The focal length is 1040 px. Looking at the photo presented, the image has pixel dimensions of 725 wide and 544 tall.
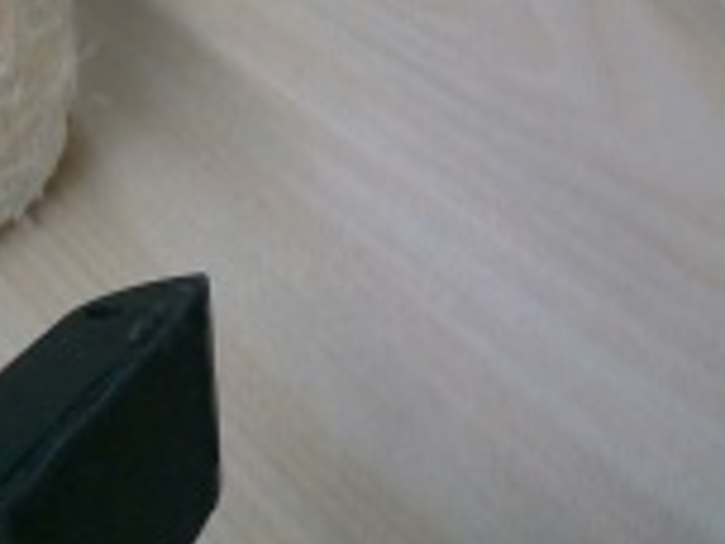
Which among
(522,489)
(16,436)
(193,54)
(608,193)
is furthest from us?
(193,54)

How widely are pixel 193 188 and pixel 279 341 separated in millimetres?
32

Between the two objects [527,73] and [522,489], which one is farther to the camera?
[527,73]

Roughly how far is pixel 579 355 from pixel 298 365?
0.041 m

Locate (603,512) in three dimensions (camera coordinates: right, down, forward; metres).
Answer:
(0.033, 0.032, 0.137)

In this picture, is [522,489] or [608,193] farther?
[608,193]

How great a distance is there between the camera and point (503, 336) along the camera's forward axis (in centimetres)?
15.2

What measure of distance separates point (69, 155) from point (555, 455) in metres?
0.095

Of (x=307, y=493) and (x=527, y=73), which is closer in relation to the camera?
(x=307, y=493)

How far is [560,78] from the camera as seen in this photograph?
0.174m

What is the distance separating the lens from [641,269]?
6.05 inches

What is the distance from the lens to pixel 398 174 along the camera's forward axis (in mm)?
169

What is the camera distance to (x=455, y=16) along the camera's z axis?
0.604ft

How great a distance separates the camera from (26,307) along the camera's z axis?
166mm

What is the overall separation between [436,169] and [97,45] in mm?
67

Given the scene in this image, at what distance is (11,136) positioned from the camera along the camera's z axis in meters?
0.160

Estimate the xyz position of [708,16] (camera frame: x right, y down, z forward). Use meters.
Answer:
(0.061, -0.045, 0.177)

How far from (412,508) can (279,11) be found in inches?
3.75

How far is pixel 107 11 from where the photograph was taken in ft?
0.641

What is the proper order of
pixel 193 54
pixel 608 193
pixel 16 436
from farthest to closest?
1. pixel 193 54
2. pixel 608 193
3. pixel 16 436

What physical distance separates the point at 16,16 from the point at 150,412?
86 mm

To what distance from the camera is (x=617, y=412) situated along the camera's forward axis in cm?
14.3

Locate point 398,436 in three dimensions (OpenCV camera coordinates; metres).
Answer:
(0.006, 0.023, 0.147)
